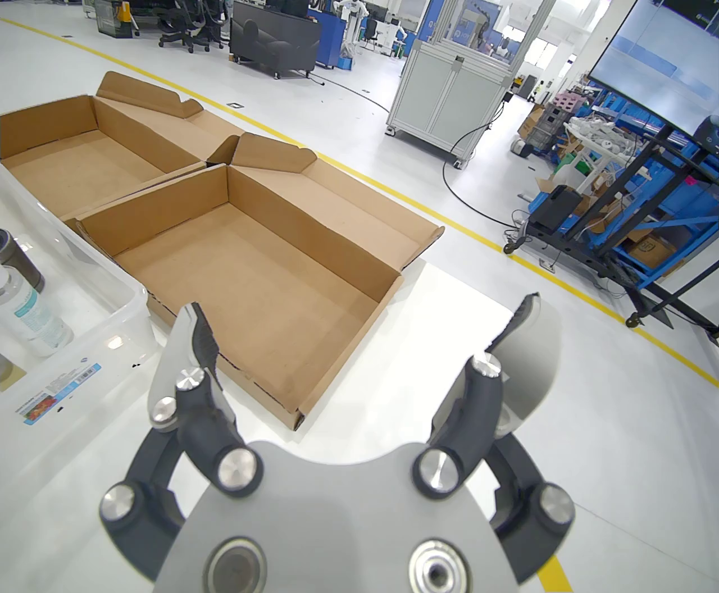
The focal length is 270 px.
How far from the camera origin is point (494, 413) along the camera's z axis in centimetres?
7.3

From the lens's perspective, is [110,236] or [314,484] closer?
[314,484]

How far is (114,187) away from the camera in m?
0.410

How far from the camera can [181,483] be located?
223 millimetres

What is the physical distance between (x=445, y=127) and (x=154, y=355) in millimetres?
3026

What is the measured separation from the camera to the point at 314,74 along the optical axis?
378.2cm

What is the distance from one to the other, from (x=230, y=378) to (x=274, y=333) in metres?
0.071

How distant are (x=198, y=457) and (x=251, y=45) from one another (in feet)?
13.668

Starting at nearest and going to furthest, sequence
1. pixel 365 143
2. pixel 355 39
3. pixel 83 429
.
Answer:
pixel 83 429
pixel 365 143
pixel 355 39

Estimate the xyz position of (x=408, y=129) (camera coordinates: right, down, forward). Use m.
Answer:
(0.583, -1.620, 2.726)

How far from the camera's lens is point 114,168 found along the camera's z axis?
0.436 m

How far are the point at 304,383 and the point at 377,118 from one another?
352.4 centimetres

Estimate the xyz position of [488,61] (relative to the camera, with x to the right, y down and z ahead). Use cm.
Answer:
(120.2, -196.4, 219.4)

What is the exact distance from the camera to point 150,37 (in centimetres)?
306.6

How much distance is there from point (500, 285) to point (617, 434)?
883mm

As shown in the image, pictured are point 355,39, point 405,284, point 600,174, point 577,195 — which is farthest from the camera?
point 355,39

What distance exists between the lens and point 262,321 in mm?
335

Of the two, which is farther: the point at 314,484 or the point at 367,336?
the point at 367,336

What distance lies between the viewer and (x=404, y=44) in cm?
588.2

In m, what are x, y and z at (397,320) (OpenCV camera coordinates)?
(0.068, 0.052, 0.398)

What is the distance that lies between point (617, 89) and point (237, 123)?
235.7 cm

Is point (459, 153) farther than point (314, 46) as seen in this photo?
No

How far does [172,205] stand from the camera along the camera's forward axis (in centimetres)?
37.1
